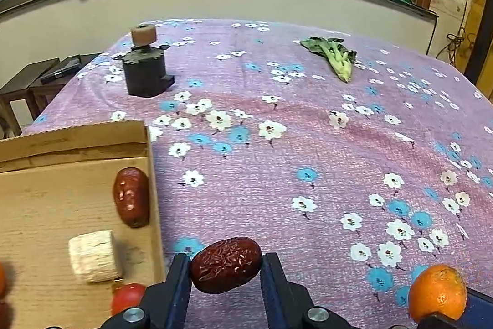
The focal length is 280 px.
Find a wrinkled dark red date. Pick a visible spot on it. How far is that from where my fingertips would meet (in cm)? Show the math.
Where the fingertips would meet: at (224, 262), depth ≈ 13.1 cm
Wrinkled dark red date: at (226, 264), depth ≈ 11.2 cm
Ahead = object depth - fingertip depth = 11.2 - 13.1 = -1.9 cm
Right of the fingertips ≈ 0.1 cm
Down from the fingertips ≈ -0.4 cm
Total distance = sqrt(ahead^2 + right^2 + down^2) = sqrt((-1.9)^2 + 0.1^2 + (-0.4)^2) = 1.9 cm
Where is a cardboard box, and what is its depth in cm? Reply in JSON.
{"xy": [57, 150], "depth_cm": 23.5}
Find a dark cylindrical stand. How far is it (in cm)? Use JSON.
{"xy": [146, 70], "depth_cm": 32.4}
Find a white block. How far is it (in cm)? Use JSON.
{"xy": [95, 256], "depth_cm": 15.6}
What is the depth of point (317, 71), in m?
0.420
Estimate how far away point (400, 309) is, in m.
0.162
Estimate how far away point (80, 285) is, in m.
0.167
